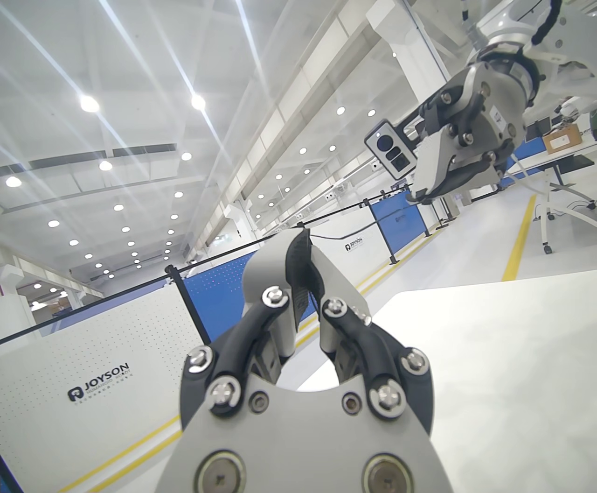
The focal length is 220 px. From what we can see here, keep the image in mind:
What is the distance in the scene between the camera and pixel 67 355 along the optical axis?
137.4 cm

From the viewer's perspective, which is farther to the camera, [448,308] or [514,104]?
[448,308]

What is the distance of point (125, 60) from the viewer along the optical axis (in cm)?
302.1

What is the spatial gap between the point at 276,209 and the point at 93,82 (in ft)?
16.954

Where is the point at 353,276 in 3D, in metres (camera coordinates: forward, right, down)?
(3.106, 0.708, 0.403)

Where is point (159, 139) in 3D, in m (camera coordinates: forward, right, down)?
(4.614, -3.061, -2.289)

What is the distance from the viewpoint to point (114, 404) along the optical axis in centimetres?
146.7

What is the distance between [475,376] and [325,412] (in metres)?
0.391

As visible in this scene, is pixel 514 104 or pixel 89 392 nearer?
pixel 514 104

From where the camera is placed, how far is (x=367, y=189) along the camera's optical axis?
6.485m

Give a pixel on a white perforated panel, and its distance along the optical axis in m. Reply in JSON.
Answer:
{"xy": [93, 346], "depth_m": 1.469}

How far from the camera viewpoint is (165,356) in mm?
1655

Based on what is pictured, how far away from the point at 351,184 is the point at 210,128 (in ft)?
13.288

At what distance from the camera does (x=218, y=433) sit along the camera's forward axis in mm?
58

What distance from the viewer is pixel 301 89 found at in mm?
4498

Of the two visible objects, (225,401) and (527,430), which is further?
(527,430)

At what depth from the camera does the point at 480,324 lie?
0.418 m

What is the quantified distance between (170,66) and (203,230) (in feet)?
16.773
